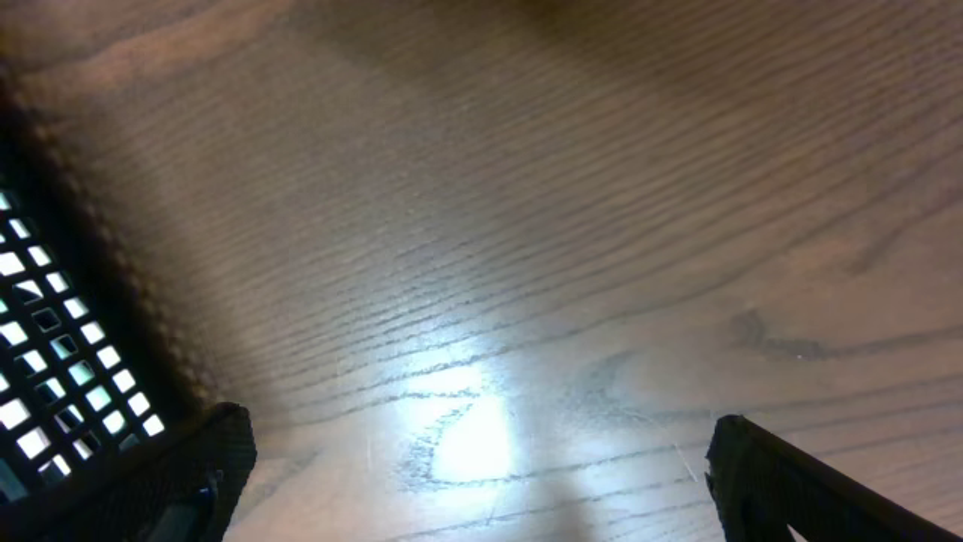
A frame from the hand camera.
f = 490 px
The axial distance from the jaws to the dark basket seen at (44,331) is nine centimetres.
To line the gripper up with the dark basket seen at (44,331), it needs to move seventeen centimetres left.
